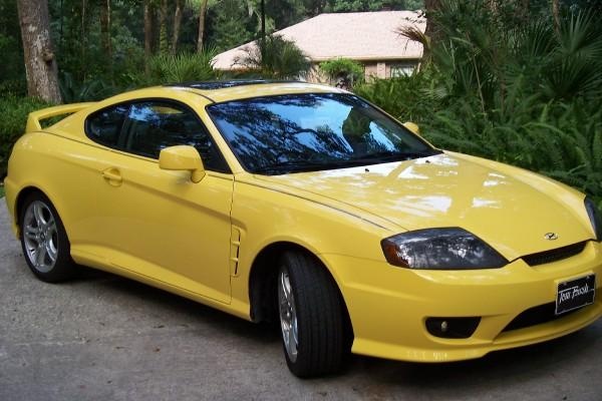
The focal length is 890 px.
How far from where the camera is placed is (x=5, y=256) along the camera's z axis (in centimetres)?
767

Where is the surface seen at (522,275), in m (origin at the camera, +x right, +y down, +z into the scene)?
(1.03, 0.35, 4.16)

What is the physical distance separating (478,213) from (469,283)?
51cm

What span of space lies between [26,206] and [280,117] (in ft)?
7.81

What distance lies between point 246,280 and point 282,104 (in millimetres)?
1371

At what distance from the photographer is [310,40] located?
46094 mm

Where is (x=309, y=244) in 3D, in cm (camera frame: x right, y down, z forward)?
(4, 22, 445)

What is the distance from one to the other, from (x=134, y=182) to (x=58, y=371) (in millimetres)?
1327

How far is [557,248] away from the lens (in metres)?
4.37

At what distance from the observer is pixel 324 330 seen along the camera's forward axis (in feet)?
14.4

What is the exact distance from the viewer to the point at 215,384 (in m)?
4.65

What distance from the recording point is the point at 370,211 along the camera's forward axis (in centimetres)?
441

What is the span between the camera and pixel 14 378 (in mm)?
4848

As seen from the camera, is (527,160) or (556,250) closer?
(556,250)

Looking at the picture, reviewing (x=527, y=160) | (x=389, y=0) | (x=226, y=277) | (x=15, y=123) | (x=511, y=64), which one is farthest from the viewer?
(x=389, y=0)

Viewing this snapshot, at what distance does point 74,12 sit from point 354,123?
52.8ft

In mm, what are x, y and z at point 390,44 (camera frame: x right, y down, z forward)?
(4446, -7725, 44062)

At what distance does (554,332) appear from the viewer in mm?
4402

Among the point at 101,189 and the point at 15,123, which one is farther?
the point at 15,123

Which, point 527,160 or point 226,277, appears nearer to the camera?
point 226,277

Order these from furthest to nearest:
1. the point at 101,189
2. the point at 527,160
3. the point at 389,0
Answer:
the point at 389,0
the point at 527,160
the point at 101,189

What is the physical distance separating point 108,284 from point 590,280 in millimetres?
3722

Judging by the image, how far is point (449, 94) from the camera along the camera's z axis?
414 inches
